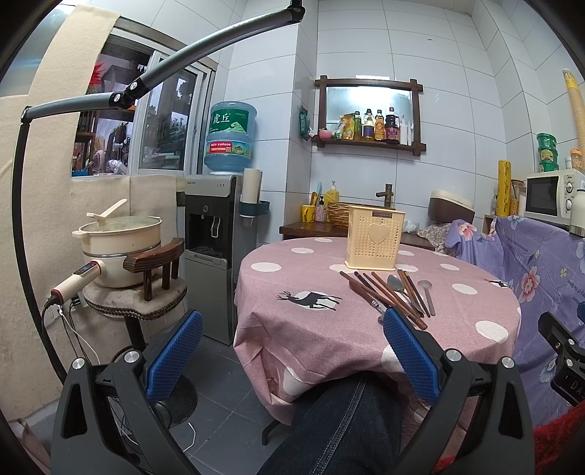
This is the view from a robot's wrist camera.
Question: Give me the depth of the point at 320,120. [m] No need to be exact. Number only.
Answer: 1.38

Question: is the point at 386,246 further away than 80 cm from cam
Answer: no

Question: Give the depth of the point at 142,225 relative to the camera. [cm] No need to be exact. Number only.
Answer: 58

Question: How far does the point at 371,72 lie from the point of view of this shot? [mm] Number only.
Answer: 1182

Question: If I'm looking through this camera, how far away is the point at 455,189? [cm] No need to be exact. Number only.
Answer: 116

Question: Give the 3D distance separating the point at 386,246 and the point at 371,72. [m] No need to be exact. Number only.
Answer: 1.44

